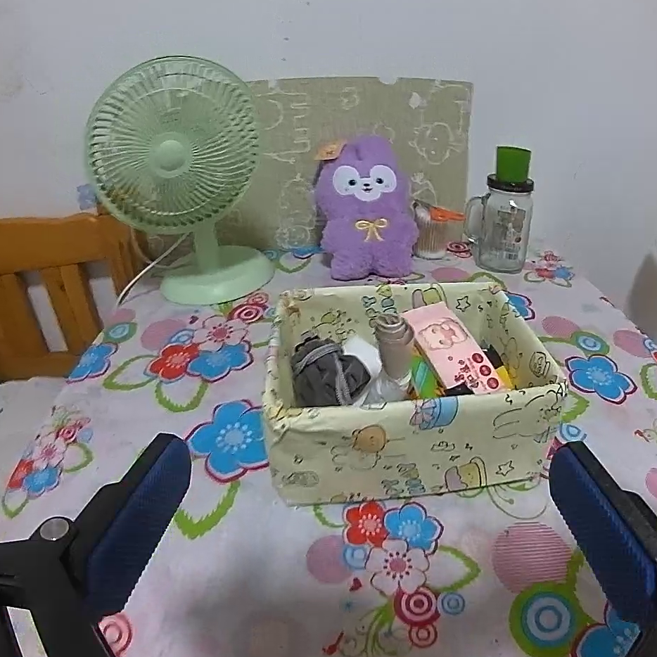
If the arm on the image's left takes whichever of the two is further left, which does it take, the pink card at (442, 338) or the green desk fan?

the green desk fan

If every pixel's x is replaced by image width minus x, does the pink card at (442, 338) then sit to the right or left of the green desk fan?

left

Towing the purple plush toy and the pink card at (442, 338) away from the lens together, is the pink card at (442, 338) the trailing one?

yes

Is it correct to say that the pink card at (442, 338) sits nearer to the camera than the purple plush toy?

yes

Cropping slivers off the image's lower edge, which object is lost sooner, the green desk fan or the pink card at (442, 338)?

the pink card

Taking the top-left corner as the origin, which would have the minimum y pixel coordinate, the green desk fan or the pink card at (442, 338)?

the green desk fan

